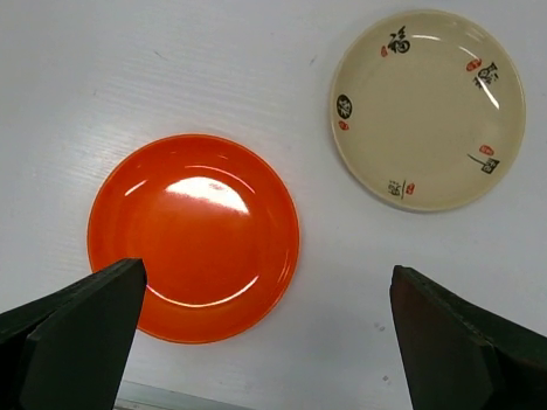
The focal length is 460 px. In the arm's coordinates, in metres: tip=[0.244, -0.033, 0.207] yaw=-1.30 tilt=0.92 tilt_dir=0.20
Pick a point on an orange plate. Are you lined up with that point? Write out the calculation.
Orange plate: pixel (193, 205)
Where the gripper would land if lowered straight down: (252, 252)
Offset right in the image ≈ -0.044 m
Offset up in the image ≈ 0.035 m
Image right, in the arm's axes = (cos(yaw), sin(yaw)) = (cos(-1.30), sin(-1.30)) = (0.267, -0.964)
Image up, in the arm's axes = (-sin(yaw), cos(yaw)) = (0.964, 0.267)
Move = offset right * image right + offset up * image up = -0.044 * (0.267, -0.964) + 0.035 * (0.964, 0.267) = (0.022, 0.052) m
Target = tip + move = (0.244, -0.033) + (0.022, 0.052) = (0.266, 0.019) m
Distance to move = sqrt(0.022^2 + 0.052^2) = 0.056 m
Lined up (within 0.02 m)? 0.056 >= 0.02, so no
